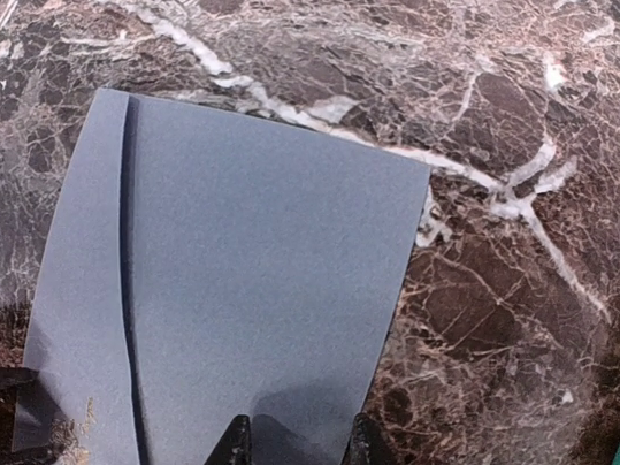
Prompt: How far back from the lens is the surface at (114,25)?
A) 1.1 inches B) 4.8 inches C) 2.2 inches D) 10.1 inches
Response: B

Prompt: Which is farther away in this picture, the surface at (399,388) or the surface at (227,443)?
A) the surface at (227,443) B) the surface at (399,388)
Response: B

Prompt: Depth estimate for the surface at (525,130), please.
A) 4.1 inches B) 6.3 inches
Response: A

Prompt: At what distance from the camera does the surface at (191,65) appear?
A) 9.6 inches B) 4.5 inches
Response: B

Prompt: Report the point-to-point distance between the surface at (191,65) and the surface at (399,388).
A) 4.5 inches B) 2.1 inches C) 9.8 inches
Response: A

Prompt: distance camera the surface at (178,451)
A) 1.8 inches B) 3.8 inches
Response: B

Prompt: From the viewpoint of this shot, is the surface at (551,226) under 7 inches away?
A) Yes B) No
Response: A

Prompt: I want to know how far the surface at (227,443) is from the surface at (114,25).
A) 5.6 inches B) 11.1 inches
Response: A

